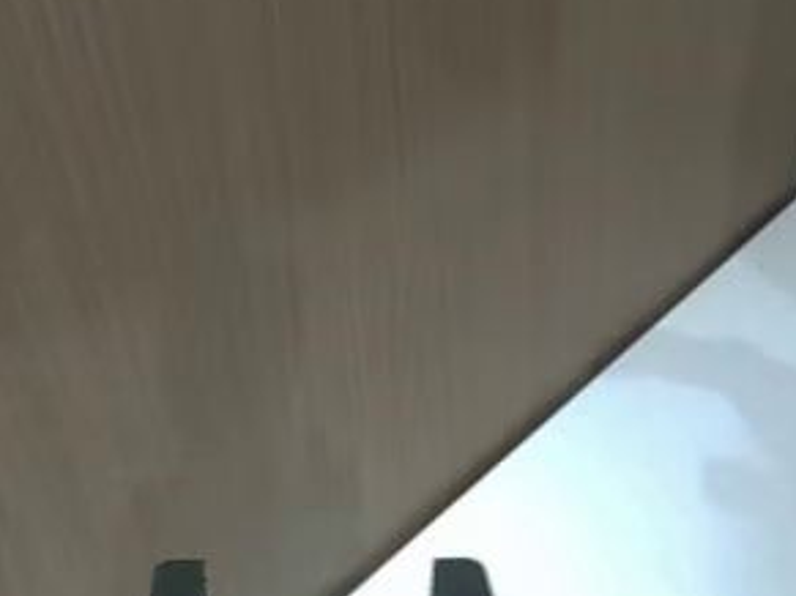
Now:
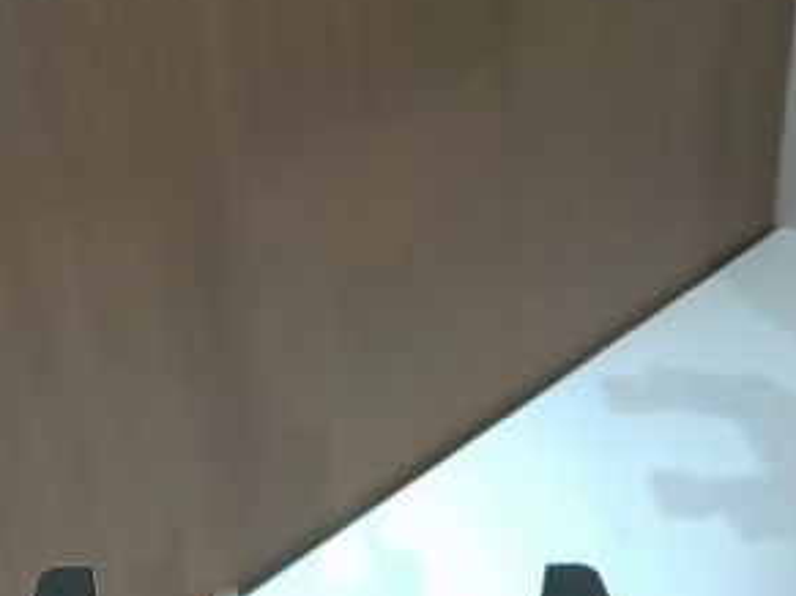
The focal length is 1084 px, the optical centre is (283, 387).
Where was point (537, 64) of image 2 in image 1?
[575, 58]
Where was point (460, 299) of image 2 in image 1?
[490, 317]
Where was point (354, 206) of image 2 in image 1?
[384, 243]
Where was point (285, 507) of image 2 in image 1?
[312, 561]
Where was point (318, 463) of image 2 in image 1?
[345, 511]
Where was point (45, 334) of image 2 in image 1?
[56, 442]
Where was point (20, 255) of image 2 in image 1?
[26, 364]
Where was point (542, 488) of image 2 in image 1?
[577, 515]
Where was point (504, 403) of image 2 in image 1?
[530, 413]
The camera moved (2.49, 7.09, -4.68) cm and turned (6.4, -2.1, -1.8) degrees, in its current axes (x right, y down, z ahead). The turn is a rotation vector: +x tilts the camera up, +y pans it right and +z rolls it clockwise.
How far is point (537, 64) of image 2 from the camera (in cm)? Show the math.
In image 1: (575, 58)
Lens distortion: small
With the camera's turn undone = (575, 58) rotated by (-6.4, 2.1, 1.8) degrees = (618, 193)
Parallax in y = 193 - 64 = 129 px
Pixels from centre = 193 - 387 = -194 px
Depth = (focal length * move down - pixels from centre * move ahead) / parallax = (1084 * 7.09 - (-194) * (-4.68)) / 129 = (7685.56 - 907.92) / 129 = 6777.64 / 129 = 52.5 cm
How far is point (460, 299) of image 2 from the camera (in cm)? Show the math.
In image 1: (490, 317)
Lens distortion: small
With the camera's turn undone = (490, 317) rotated by (-6.4, 2.1, 1.8) degrees = (532, 445)
Parallax in y = 445 - 299 = 146 px
Pixels from centre = 445 - 387 = 58 px
Depth = (focal length * move down - pixels from centre * move ahead) / parallax = (1084 * 7.09 - 58 * (-4.68)) / 146 = (7685.56 - (-271.44)) / 146 = 7957 / 146 = 54.5 cm
